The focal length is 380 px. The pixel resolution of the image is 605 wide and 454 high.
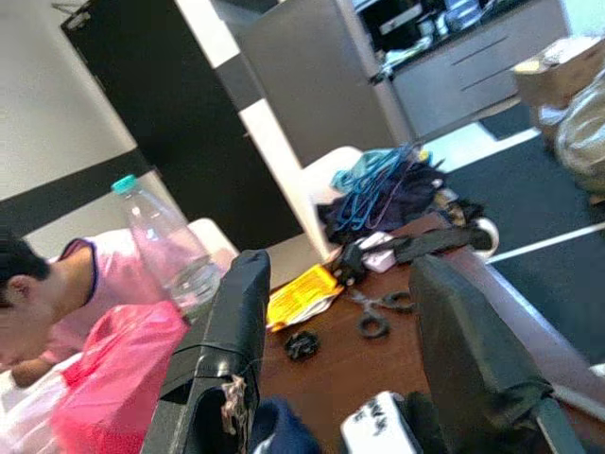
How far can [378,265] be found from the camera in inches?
21.02

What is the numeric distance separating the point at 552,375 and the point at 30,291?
2.616ft

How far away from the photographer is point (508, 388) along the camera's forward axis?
0.209 ft

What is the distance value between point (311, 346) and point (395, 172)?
774mm

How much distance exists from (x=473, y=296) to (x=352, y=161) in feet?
4.056

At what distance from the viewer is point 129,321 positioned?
1.481 ft

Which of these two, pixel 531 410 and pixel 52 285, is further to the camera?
pixel 52 285

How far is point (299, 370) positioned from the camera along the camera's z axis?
428mm

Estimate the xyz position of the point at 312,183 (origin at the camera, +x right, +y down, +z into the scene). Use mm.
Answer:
(35, -125, 1258)

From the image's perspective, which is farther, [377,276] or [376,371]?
[377,276]

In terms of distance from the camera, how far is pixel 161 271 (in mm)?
541

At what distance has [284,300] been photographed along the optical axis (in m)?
0.591

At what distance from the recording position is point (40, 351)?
68.6 cm

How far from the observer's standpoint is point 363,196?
114.0cm

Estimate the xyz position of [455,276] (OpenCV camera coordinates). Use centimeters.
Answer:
(3.6, 1.3, 9.1)

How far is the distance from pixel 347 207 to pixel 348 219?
4.3 centimetres

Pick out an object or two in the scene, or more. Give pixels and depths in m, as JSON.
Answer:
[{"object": "pink bag", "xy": [114, 369], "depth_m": 0.403}]

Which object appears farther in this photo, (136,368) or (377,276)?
(377,276)
